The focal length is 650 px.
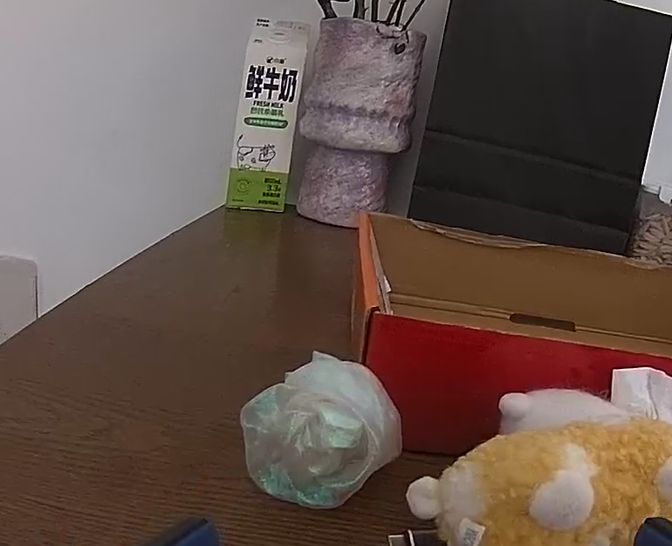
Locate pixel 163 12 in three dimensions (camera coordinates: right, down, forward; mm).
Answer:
(-248, -368, 845)

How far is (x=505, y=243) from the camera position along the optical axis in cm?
51.0

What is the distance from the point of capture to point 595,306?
52.3 cm

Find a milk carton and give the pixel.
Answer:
(267, 119)

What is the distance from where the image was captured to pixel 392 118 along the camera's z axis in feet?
2.38

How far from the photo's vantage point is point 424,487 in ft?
0.70

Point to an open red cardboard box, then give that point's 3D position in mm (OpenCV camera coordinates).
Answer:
(494, 381), at (74, 51, 298)

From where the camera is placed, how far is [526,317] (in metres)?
0.53

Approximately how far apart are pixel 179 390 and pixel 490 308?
0.28 metres

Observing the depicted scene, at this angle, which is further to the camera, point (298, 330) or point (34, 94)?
point (34, 94)

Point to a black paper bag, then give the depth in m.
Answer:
(542, 111), 0.689 m

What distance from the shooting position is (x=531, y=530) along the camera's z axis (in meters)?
0.18

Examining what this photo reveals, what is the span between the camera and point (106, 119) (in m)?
0.90

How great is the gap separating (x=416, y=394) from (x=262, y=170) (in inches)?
20.74

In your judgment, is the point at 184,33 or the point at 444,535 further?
the point at 184,33

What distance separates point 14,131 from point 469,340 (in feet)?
2.94

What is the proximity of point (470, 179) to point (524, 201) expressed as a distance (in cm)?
6.5

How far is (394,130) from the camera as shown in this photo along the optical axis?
0.73 m

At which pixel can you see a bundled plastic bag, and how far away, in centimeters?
(324, 433), 24.9 centimeters

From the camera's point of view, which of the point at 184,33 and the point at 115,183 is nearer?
the point at 184,33

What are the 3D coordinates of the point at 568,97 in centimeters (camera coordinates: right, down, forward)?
(25.2, -20.3, 68.0)
